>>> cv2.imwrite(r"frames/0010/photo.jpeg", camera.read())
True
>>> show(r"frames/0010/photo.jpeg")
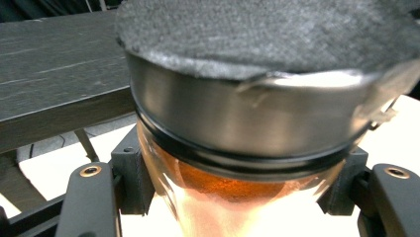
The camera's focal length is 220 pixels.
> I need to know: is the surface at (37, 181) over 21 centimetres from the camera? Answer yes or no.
Yes
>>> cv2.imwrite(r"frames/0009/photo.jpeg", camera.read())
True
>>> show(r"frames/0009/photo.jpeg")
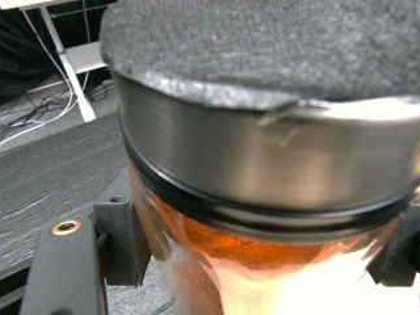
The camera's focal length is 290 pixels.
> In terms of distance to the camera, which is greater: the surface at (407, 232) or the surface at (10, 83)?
The surface at (10, 83)
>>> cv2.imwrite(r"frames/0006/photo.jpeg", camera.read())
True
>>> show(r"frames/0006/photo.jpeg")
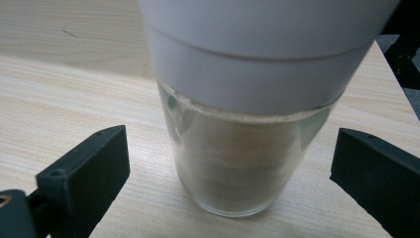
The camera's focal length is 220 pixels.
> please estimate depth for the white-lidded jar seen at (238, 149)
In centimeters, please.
5.6 centimetres
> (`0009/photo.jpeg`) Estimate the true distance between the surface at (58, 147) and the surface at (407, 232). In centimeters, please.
34.4 centimetres
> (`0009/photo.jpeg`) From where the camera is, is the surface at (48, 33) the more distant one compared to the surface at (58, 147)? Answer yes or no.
Yes
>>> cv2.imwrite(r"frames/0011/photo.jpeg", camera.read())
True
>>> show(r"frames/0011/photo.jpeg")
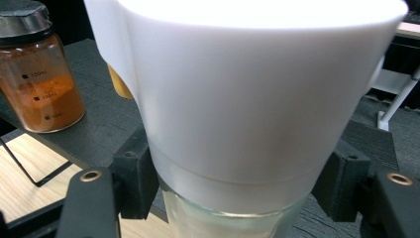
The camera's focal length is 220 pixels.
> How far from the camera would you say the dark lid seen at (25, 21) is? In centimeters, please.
15.9 centimetres
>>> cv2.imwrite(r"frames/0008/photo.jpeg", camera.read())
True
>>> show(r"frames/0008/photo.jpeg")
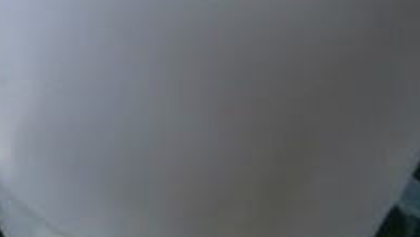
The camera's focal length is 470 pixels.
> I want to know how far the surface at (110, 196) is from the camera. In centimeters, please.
5.2 centimetres
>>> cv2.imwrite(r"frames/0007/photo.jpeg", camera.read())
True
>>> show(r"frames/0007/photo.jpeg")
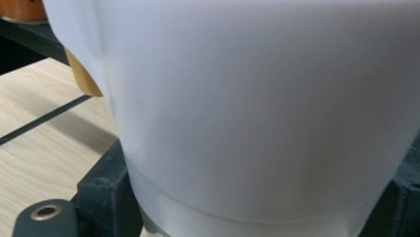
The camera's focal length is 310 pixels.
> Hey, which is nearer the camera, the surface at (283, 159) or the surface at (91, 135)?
The surface at (283, 159)
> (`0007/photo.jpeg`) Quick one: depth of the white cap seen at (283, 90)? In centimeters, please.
4.1 centimetres
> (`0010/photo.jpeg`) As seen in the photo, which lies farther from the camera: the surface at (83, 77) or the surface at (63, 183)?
The surface at (63, 183)
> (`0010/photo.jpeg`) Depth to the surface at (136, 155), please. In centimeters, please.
7.2 centimetres
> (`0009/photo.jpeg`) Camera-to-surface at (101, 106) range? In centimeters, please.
175.6 centimetres
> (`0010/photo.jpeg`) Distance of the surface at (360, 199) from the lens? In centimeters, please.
7.0 centimetres
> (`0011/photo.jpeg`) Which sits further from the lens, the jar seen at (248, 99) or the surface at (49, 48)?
The surface at (49, 48)
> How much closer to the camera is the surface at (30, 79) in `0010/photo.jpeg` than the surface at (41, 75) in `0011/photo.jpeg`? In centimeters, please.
7.0 centimetres
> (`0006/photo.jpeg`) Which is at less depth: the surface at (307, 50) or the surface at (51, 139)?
The surface at (307, 50)
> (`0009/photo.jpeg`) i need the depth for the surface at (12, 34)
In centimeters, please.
155.6 centimetres
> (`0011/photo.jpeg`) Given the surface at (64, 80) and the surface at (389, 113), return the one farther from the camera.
The surface at (389, 113)
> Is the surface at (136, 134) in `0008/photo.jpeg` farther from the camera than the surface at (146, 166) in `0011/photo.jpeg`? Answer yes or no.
No
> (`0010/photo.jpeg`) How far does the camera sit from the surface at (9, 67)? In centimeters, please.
11.5 centimetres
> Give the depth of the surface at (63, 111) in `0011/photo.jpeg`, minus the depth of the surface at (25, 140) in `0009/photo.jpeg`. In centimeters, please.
-137.7 centimetres
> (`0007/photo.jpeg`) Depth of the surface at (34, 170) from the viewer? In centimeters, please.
36.7 centimetres
